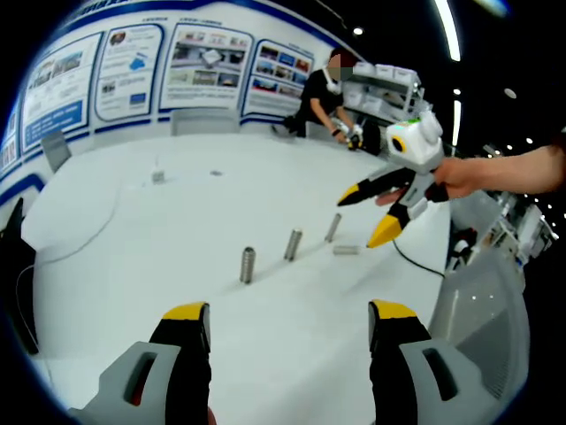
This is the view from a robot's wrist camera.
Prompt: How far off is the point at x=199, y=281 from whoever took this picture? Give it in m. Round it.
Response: The z-distance from the camera to the point at x=199, y=281 is 0.21 metres.

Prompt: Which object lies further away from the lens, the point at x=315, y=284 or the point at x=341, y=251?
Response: Given the point at x=315, y=284 and the point at x=341, y=251, the farther one from the lens is the point at x=341, y=251.

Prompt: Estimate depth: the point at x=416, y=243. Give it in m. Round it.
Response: Looking through the camera, the point at x=416, y=243 is about 0.41 metres away.

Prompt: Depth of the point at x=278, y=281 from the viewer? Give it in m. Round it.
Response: The estimated depth of the point at x=278, y=281 from the camera is 0.25 metres.

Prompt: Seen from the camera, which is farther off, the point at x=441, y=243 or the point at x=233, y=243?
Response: Of the point at x=441, y=243 and the point at x=233, y=243, the camera is farther from the point at x=441, y=243.

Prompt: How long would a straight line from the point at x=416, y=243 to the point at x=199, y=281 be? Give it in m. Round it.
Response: The distance of the point at x=416, y=243 from the point at x=199, y=281 is about 0.50 metres.

